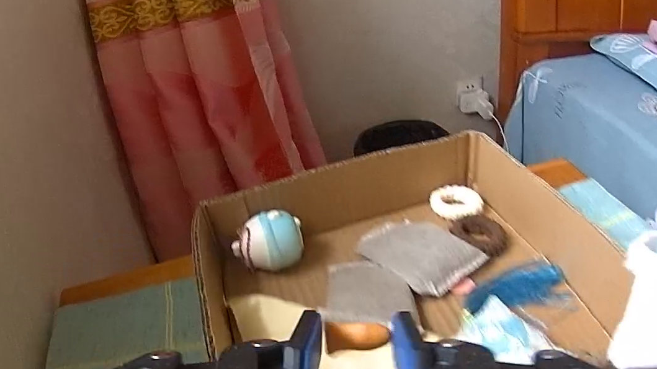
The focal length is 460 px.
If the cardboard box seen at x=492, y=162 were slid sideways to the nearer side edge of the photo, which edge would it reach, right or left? right
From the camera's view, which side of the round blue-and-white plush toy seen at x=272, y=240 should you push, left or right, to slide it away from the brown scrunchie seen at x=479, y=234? right
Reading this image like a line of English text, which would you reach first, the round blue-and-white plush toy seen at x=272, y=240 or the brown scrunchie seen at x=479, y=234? the round blue-and-white plush toy
